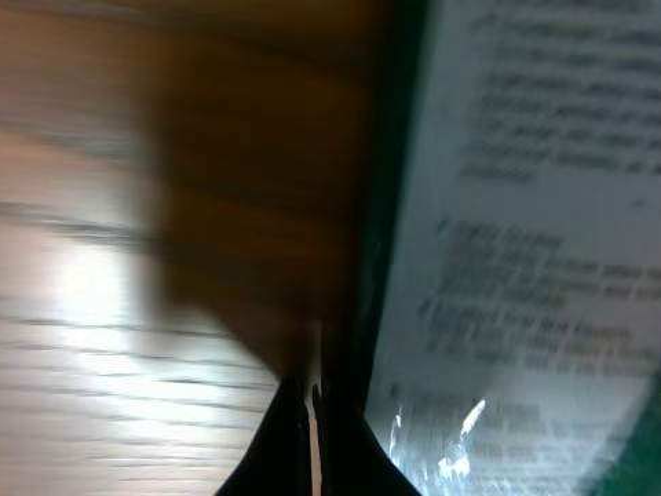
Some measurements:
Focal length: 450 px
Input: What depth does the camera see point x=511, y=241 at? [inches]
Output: Approx. 3.2 in.
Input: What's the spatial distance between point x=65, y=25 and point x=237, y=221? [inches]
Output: Approx. 1.6 in.
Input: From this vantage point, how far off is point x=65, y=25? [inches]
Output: Approx. 2.6 in.
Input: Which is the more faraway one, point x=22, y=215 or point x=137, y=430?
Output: Point x=137, y=430.
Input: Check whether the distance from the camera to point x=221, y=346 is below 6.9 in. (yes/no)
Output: Yes.
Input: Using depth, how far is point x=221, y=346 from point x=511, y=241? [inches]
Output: Approx. 2.3 in.
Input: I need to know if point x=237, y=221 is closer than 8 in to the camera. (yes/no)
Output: Yes.
